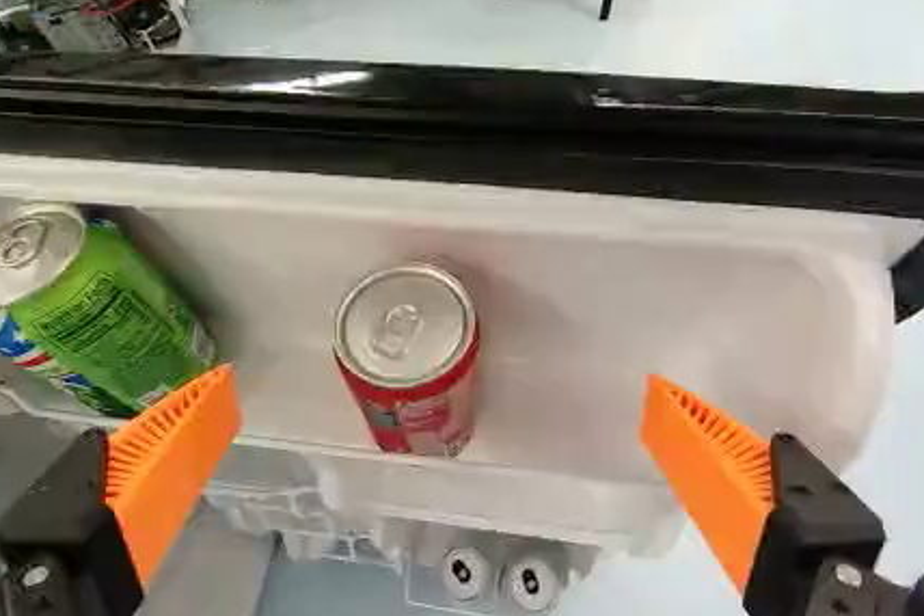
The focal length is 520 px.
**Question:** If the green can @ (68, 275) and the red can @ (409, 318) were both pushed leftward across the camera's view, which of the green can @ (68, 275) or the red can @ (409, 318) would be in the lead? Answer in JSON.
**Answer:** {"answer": "the green can"}

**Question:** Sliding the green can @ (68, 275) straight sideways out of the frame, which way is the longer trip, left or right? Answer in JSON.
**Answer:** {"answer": "right"}

